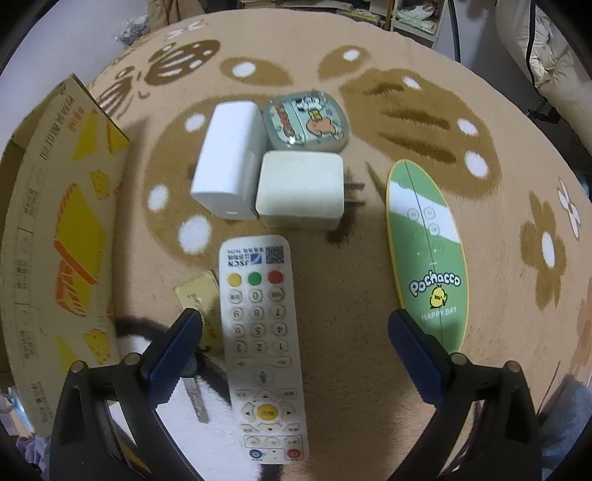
Q: Is the white charger skinnier than 10 cm? Return JSON.
A: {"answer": true}
Q: Seen in the photo, is the cartoon-printed case at (x=305, y=124) positioned left or right of the gold card? Return JSON.
A: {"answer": "right"}
Q: Toward the key: must the white charger shift left or right in the frame? Return JSON.
A: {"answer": "left"}
Q: How far should the white block at (x=227, y=161) move left/right, up/down and forward/back, in the camera's frame, to reach where the gold card at (x=198, y=300) is? In centimeters, please. Count right and down and forward as positive. Return JSON.
A: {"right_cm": -2.8, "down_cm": 7.9, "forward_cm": 2.7}
